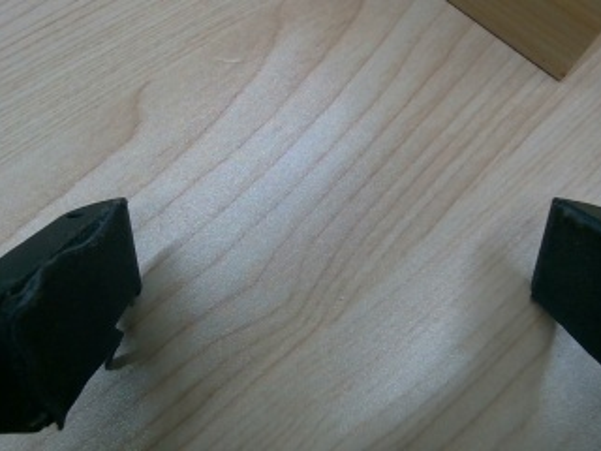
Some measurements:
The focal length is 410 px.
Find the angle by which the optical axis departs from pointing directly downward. 23°.
